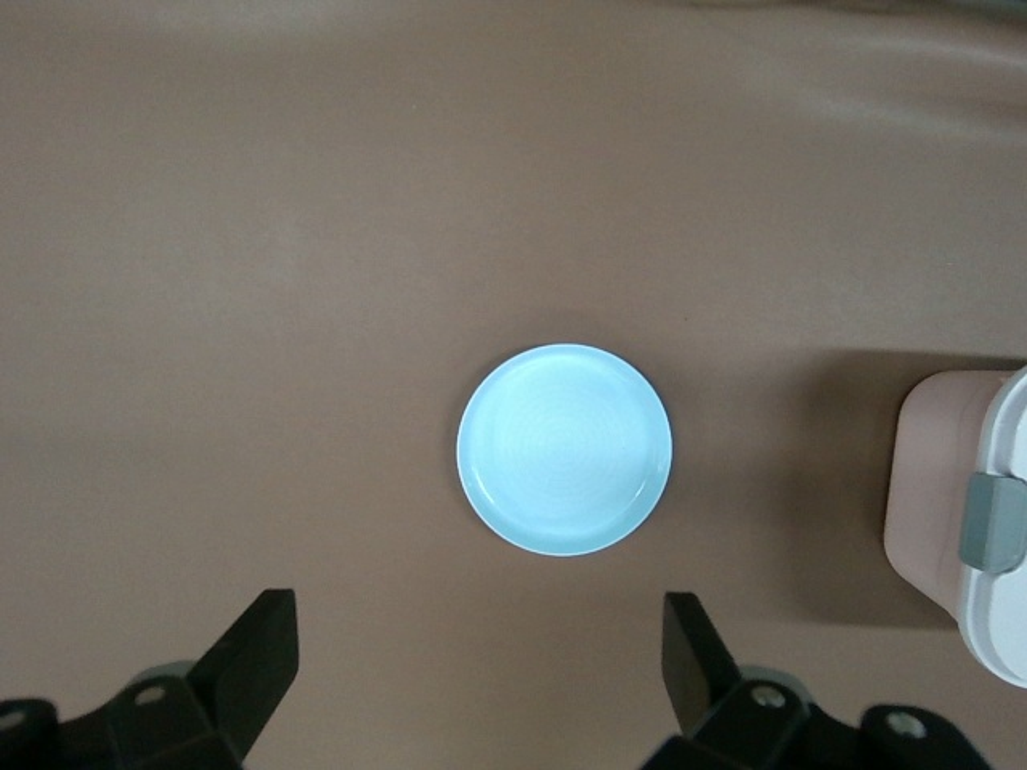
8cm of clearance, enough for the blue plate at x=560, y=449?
no
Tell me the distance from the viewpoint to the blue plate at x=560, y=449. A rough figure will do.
22in
